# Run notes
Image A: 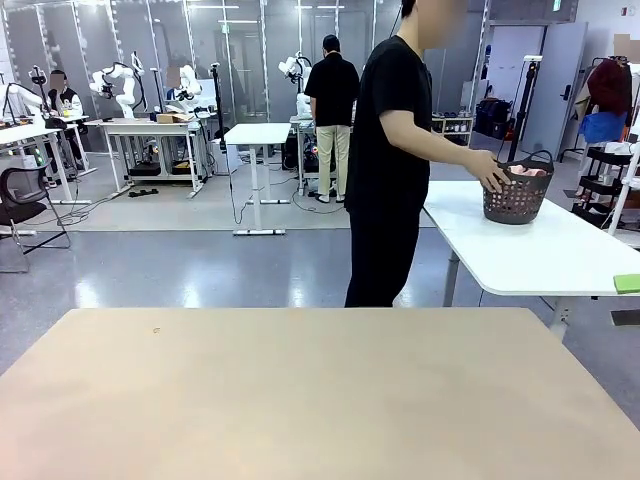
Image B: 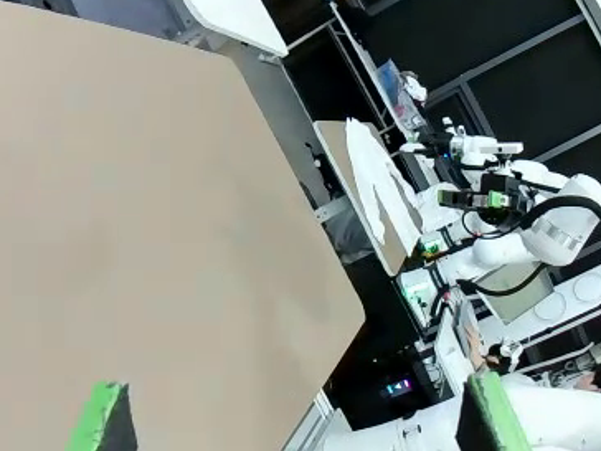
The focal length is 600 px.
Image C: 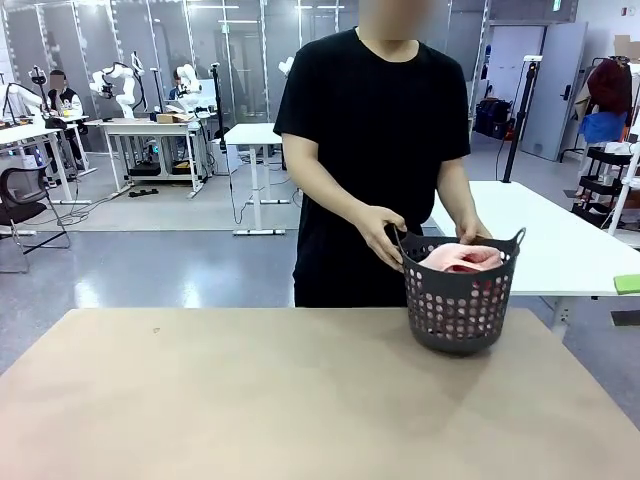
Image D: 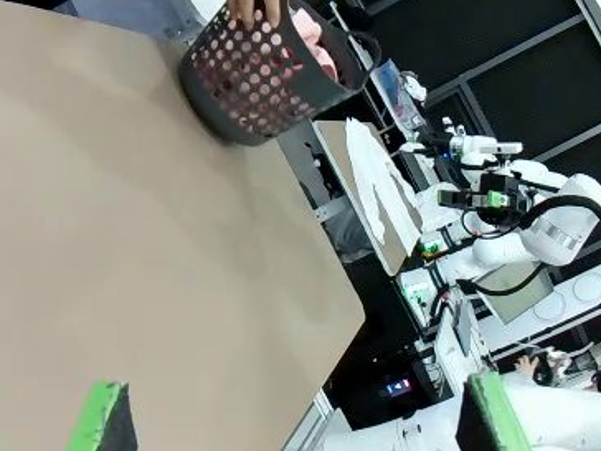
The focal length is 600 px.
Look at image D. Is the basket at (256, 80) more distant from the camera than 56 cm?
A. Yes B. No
A.
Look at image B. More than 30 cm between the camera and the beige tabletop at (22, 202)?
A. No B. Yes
B.
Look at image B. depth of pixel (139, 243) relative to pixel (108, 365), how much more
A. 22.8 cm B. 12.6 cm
B.
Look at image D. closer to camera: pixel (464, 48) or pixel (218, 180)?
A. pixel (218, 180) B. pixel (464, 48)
A.
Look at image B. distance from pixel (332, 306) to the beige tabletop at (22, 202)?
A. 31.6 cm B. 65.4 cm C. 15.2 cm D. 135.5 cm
B.
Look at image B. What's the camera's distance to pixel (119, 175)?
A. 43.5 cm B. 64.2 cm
B.
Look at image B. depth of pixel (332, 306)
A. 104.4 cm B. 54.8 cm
A.
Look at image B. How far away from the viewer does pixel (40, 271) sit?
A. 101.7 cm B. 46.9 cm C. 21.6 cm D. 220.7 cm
B.
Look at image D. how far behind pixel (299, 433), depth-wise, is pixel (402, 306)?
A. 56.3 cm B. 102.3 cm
B.
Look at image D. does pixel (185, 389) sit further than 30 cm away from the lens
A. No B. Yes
B.
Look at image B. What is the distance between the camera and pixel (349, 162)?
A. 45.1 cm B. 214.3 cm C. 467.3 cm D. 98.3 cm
B.
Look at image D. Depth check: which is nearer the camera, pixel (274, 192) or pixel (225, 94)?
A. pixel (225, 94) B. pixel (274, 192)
A.
